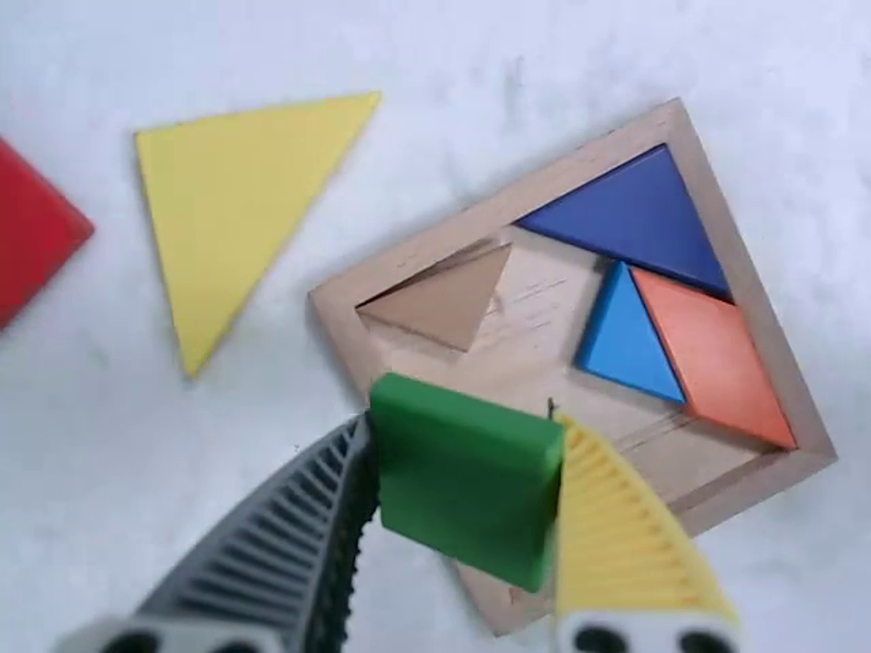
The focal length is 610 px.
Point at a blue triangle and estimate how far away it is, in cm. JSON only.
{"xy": [633, 214], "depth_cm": 17.5}
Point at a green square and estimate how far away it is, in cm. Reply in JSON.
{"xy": [467, 463], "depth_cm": 11.2}
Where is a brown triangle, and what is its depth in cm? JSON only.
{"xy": [442, 306], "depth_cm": 17.9}
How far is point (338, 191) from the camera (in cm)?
18.0
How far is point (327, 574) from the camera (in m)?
0.086
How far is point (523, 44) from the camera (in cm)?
17.9
